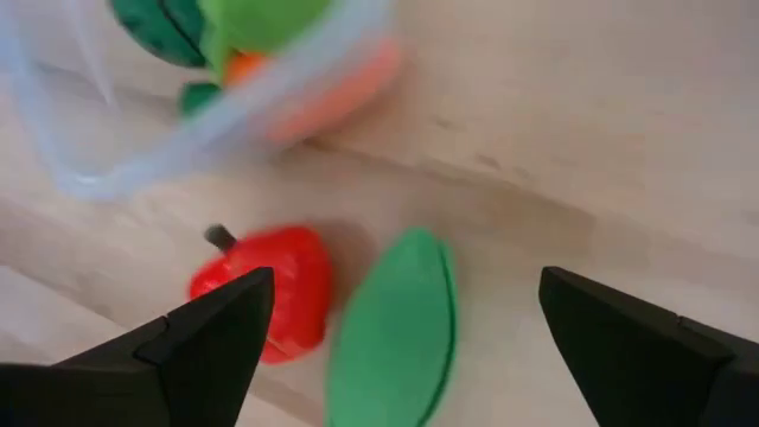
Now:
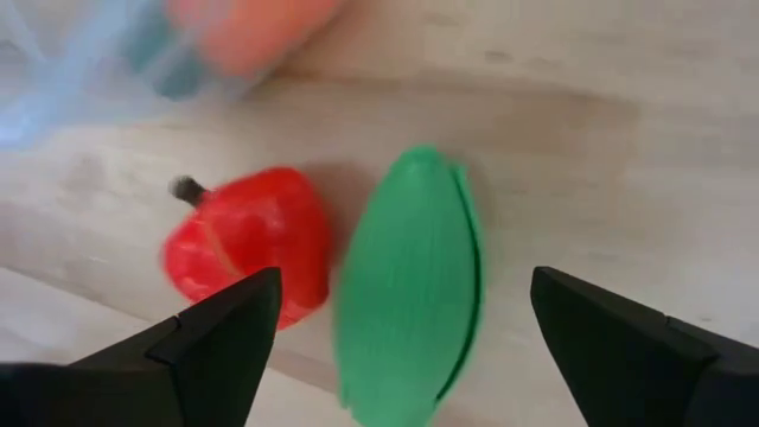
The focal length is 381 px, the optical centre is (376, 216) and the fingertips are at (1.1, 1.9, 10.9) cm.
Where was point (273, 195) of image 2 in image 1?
[292, 251]
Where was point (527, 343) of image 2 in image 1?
[493, 392]
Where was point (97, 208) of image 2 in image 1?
[117, 228]
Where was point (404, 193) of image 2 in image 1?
[401, 267]
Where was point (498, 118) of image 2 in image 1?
[483, 209]
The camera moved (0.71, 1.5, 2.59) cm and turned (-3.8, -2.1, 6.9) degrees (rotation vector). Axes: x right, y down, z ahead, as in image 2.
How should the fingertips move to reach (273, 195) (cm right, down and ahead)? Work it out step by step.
Match in image 1: (292, 251)
Lens distortion: small
Corrected for the turn = (292, 251) rotated by (3.8, 2.1, -6.9) degrees = (310, 234)
Parallax in y = 234 - 195 = 39 px
Pixels from centre = 234 - 216 = 18 px
Depth = (focal length × move down - pixels from centre × move ahead) / parallax = (381 × 1.5 - 18 × 2.59) / 39 = (571.5 - 46.62) / 39 = 524.88 / 39 = 13.5 cm
Right of the camera = (x - centre x) × depth / focal length = (273 - 376) × 13.5 / 381 = -3.6 cm
Down from the camera = (y - centre y) × depth / focal length = (195 - 216) × 13.5 / 381 = -0.7 cm
Offset = (right, down, depth) - fingertips = (-3.6, -0.7, 13.5) - (1.1, 1.9, 10.9) = (-4.7, -2.6, 2.6) cm
Between the fingers? no
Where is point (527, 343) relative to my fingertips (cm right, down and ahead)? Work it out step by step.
Match in image 1: (493, 392)
Lens distortion: small
Corrected for the turn = (493, 392) rotated by (3.8, 2.1, -6.9) degrees = (524, 349)
Parallax in y = 349 - 343 = 6 px, too small to triangulate
Depth by eye ≈ 14.3 cm
Right of the camera = (x - centre x) × depth / focal length = (527 - 376) × 14.3 / 381 = 5.7 cm
Down from the camera = (y - centre y) × depth / focal length = (343 - 216) × 14.3 / 381 = 4.8 cm
Offset = (right, down, depth) - fingertips = (5.7, 4.8, 14.3) - (1.1, 1.9, 10.9) = (4.6, 2.9, 3.4) cm
Between the fingers? no
